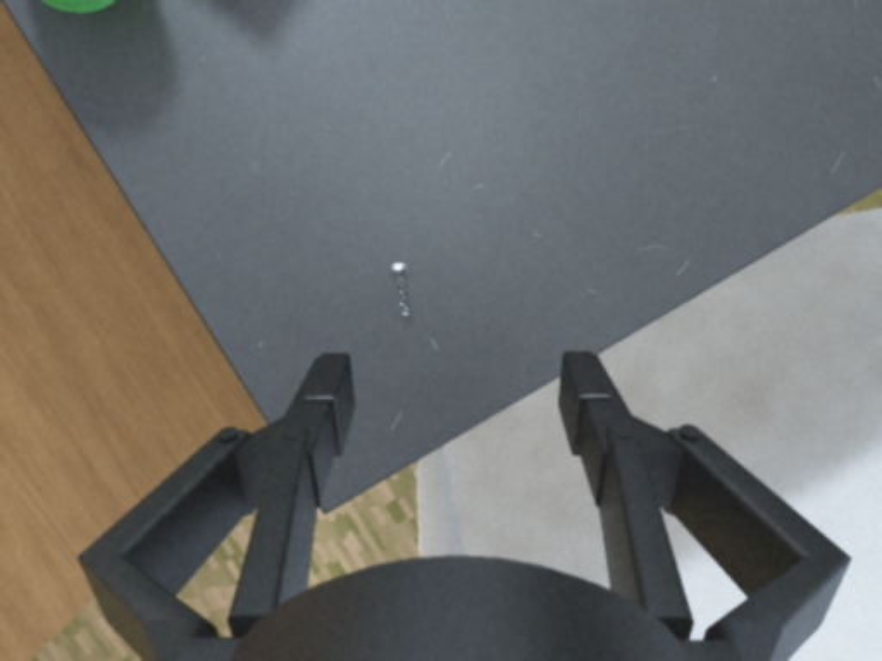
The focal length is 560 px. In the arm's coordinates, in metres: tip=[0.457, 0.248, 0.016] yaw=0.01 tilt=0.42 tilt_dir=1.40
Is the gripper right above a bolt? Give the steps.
Bolt: pixel (400, 286)
Spot straight below the gripper: (442, 354)
Offset right in the image ~ -0.018 m
Offset up in the image ~ 0.028 m
Image right, in the arm's axes = (cos(yaw), sin(yaw)) = (cos(0.01), sin(0.01)) = (1.000, 0.010)
Image up, in the arm's axes = (-sin(yaw), cos(yaw)) = (-0.010, 1.000)
Move = offset right * image right + offset up * image up = -0.018 * (1.000, 0.010) + 0.028 * (-0.010, 1.000) = (-0.018, 0.028) m
Goal = tip + move = (0.457, 0.248) + (-0.018, 0.028) = (0.439, 0.276) m
Length of the move = sqrt((-0.018)**2 + 0.028**2) = 0.033 m
Lined up (within 0.02 m)? 0.033 >= 0.02, so no
